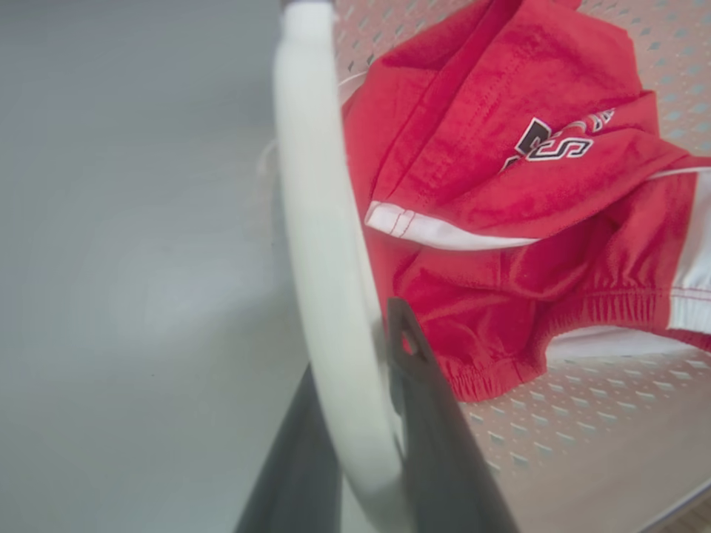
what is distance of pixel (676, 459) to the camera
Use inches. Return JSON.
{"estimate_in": 5.0}
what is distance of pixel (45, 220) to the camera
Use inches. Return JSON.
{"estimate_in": 7.6}
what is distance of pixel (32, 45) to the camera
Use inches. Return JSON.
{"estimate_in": 7.3}
